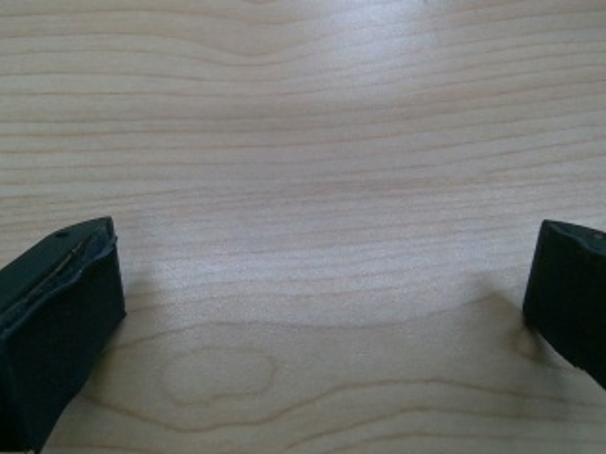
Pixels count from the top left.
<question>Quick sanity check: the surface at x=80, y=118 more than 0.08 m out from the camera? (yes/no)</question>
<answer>yes</answer>
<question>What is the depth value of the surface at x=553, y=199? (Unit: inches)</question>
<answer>about 4.4 in</answer>
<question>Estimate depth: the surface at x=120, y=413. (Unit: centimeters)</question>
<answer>about 8.5 cm</answer>
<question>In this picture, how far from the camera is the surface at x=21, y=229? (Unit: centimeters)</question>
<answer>about 10.2 cm</answer>
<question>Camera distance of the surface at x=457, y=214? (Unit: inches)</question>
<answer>about 4.3 in</answer>
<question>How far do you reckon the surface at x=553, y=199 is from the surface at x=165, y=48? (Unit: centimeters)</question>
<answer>about 12.3 cm</answer>
